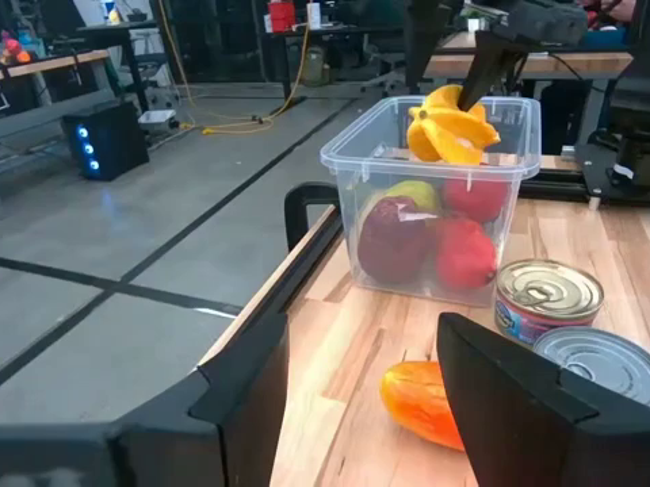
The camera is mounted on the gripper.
- How wide do my fingers need to spread to hold the red fruit at 480,202 in m? Digits only.
= 0.046
